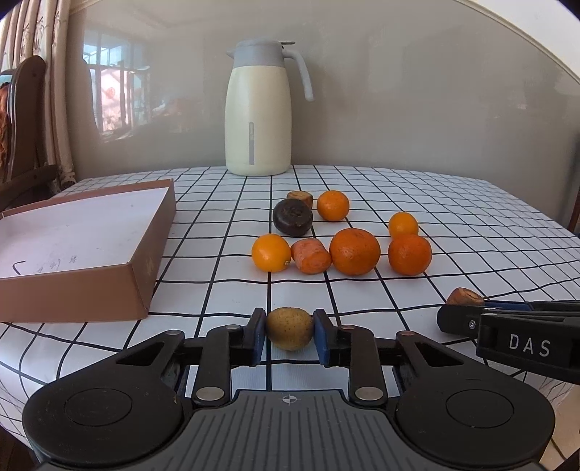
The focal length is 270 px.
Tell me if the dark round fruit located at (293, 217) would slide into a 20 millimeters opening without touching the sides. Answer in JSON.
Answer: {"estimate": false}
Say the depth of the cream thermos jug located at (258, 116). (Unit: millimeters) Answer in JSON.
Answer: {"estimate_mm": 444}
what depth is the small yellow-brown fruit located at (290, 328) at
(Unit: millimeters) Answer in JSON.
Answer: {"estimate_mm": 135}
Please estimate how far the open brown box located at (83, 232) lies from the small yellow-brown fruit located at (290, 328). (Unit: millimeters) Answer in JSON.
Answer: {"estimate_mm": 315}
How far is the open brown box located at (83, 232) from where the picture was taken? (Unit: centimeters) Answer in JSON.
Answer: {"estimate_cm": 28.1}
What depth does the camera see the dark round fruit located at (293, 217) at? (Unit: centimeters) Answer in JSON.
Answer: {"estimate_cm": 27.9}
